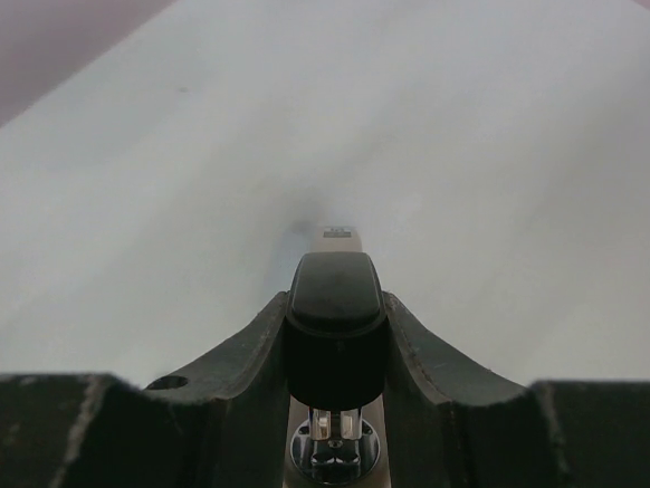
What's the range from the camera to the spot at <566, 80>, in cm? 39.0 centimetres
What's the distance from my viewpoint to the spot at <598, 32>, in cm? 40.5 centimetres
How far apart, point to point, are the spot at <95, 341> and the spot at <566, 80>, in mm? 467 millimetres
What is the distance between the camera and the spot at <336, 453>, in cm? 13.9 centimetres
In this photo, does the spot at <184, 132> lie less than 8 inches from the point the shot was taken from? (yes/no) no
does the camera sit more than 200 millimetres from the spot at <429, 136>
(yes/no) yes
